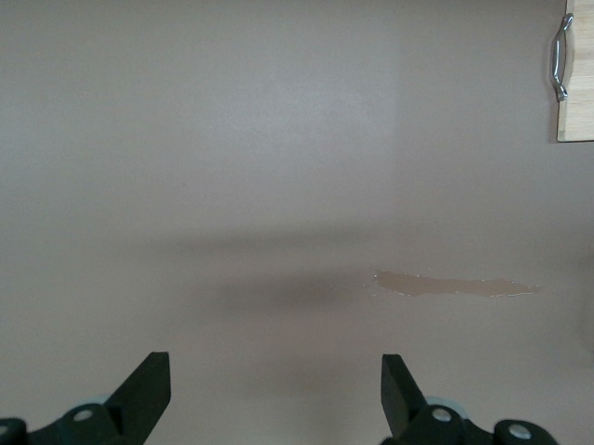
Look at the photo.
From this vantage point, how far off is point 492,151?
21.5 in.
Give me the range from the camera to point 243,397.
23.8 in.
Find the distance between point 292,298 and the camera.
22.7 in.
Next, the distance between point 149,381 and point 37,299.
22.2 in.
